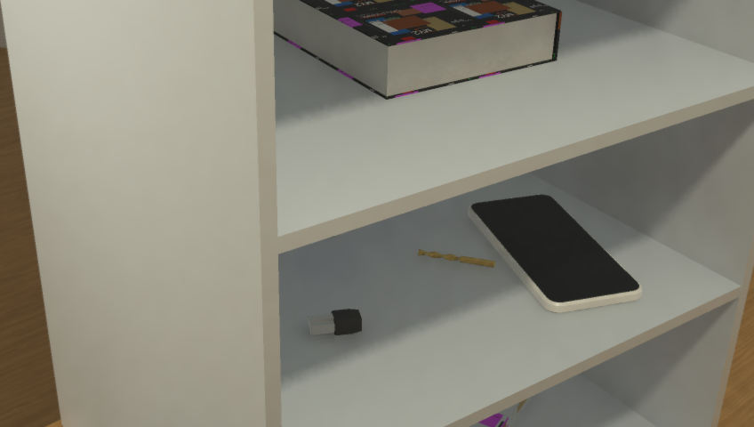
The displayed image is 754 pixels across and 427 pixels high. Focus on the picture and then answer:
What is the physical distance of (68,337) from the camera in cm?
74.7

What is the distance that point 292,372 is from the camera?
0.63 metres

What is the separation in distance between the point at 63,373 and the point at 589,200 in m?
0.42

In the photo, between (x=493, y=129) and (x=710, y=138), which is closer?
(x=493, y=129)

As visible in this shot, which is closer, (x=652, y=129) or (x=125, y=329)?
(x=652, y=129)

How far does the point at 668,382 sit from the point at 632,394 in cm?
4.3

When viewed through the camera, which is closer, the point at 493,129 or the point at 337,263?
the point at 493,129

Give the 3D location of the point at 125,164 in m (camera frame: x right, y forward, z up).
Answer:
(-0.133, 0.563, 0.026)

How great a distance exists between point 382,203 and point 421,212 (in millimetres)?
320

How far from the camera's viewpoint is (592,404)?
0.85 metres

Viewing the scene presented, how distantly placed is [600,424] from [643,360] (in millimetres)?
60

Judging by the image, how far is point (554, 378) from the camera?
634 millimetres

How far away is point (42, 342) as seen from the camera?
7.324 ft

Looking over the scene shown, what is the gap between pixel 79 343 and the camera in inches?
28.62

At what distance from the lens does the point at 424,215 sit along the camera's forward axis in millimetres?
804

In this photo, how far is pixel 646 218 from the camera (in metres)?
0.78

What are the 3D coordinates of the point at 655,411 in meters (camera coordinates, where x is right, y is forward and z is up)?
(0.217, 0.827, -0.154)

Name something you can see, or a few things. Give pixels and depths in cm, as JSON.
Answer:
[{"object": "phone", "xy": [553, 253], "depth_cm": 74.2}]
